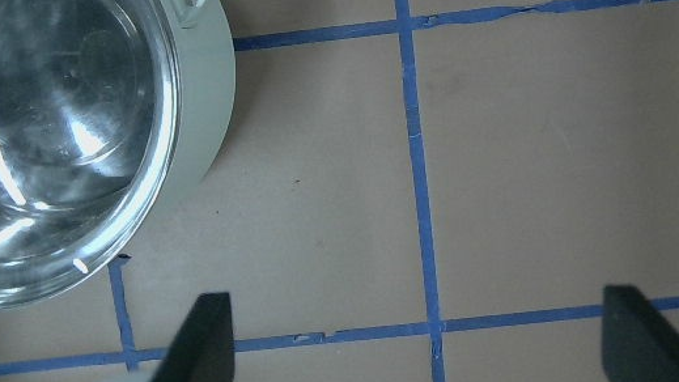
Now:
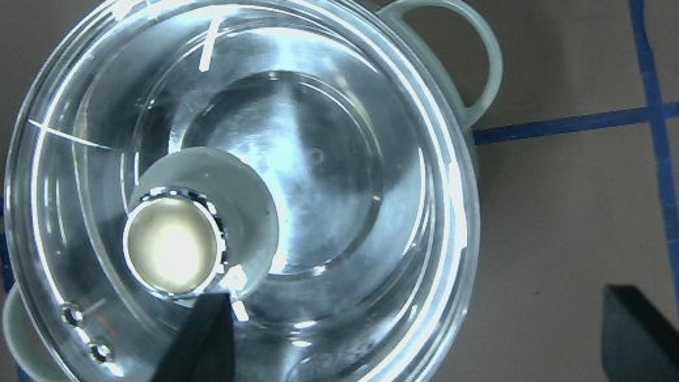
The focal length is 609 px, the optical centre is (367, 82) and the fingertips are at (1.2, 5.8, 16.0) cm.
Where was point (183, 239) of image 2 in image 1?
out of view
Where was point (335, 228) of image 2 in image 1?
[100, 124]
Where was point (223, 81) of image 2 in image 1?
out of view
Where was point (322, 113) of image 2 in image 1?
[89, 15]
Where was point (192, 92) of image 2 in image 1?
out of view
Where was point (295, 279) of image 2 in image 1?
[56, 166]
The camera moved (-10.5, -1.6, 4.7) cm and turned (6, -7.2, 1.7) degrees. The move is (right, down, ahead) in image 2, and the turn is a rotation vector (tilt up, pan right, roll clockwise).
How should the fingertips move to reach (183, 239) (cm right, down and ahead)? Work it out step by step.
Same point in image 1: out of view, so can't triangulate
Estimated depth ≈ 23.6 cm
Right of the camera = (x − centre x) × depth / focal length = (183 − 367) × 23.6 / 609 = -7.1 cm
Down from the camera = (y − centre y) × depth / focal length = (239 − 82) × 23.6 / 609 = 6.1 cm
Offset = (right, down, depth) − fingertips = (-7.1, 6.1, 23.6) − (1.2, 5.8, 16.0) = (-8.3, 0.3, 7.6) cm
Is that point where the fingertips would close? no
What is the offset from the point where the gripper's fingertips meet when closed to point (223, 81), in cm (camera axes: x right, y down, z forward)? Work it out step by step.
Same point in image 1: out of view, so can't triangulate
Estimated depth ≈ 39.1 cm
Right of the camera = (x − centre x) × depth / focal length = (223 − 367) × 39.1 / 609 = -9.2 cm
Down from the camera = (y − centre y) × depth / focal length = (81 − 82) × 39.1 / 609 = -0.1 cm
Offset = (right, down, depth) − fingertips = (-9.2, -0.1, 39.1) − (1.2, 5.8, 16.0) = (-10.4, -5.9, 23.1) cm
Is that point where the fingertips would close? no
